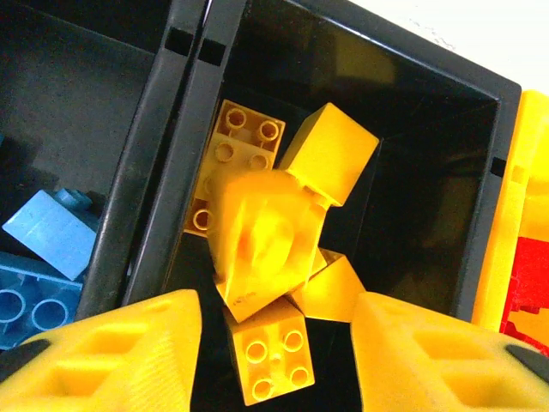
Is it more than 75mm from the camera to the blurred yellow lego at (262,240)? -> Yes
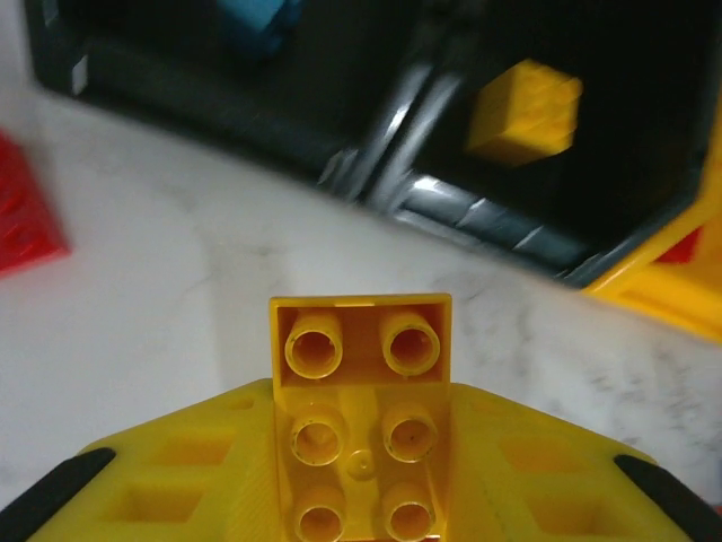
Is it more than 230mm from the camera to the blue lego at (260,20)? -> No
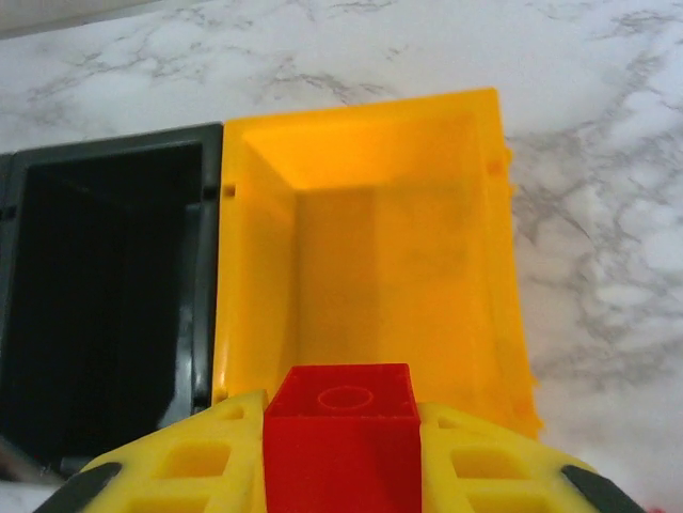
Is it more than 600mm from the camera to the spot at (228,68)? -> No
